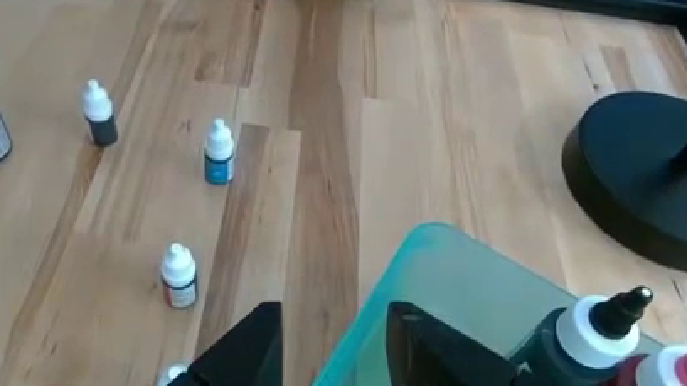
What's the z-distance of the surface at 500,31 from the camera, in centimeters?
That's 53.3 cm.

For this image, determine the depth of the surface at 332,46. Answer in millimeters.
About 476 mm from the camera.

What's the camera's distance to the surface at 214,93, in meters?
0.414 m.

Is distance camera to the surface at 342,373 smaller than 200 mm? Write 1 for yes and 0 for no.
0

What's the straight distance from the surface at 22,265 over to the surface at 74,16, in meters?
0.243 m

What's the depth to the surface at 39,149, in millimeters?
Roughly 351 mm.

